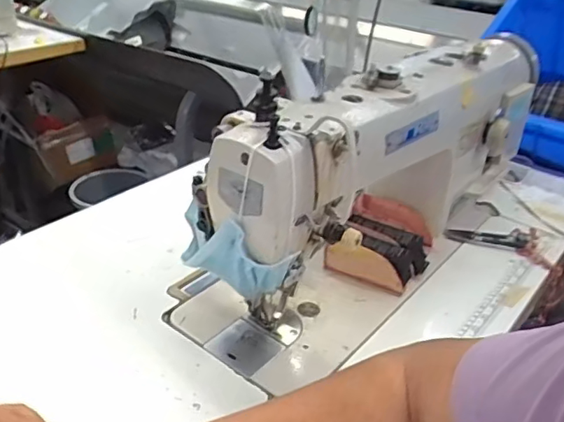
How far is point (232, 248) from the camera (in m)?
0.497
